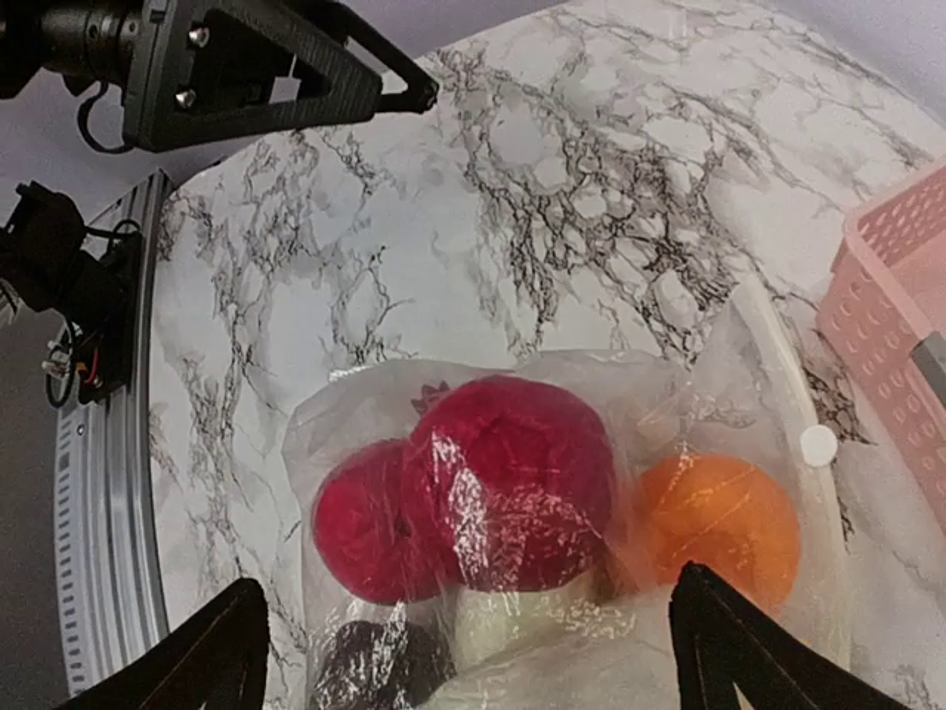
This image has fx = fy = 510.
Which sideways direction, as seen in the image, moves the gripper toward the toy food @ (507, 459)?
right
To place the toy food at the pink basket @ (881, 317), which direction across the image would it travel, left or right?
right
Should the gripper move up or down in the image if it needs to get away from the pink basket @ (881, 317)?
down
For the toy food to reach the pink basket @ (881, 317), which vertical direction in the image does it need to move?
up
